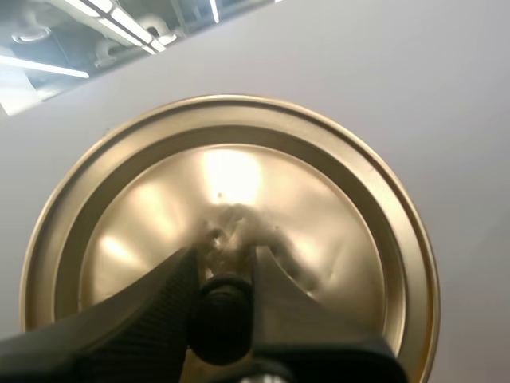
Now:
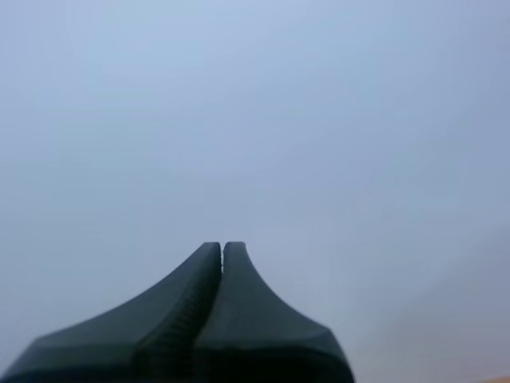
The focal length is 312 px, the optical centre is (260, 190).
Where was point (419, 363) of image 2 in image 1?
out of view
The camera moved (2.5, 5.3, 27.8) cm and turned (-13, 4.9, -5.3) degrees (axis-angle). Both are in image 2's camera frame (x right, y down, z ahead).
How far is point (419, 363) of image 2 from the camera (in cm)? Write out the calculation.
Match in image 1: out of view, so can't triangulate
Estimated depth ≈ 41.4 cm
